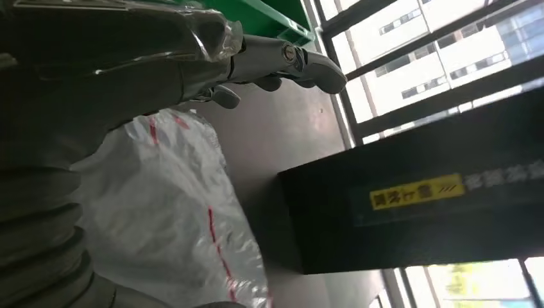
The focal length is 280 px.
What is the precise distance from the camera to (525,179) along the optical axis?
23.7 centimetres

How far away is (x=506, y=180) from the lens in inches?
9.58

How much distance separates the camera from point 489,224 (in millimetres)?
249
